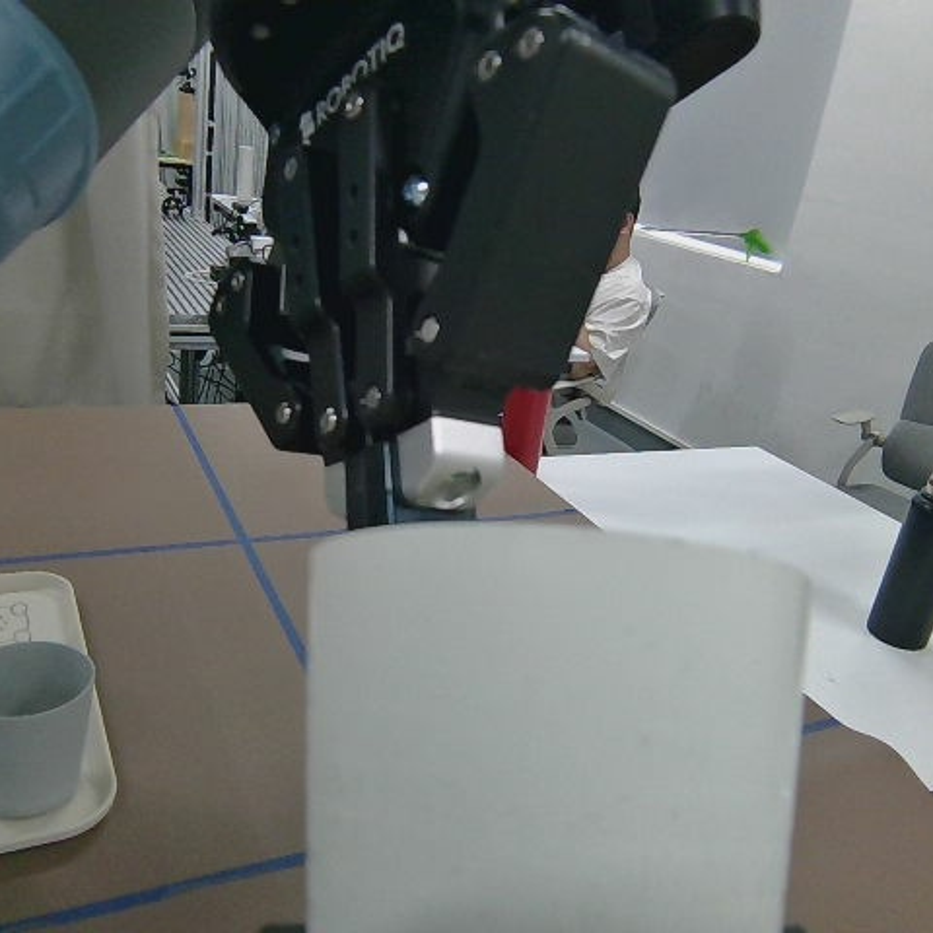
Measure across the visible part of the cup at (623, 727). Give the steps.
Physical size ≈ 7.2 cm
Opposite edges: (308, 727), (801, 727)
Size in pixels = 801 − 308 = 493 px
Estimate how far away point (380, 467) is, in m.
0.203
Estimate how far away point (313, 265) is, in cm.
22.5
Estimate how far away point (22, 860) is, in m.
0.512
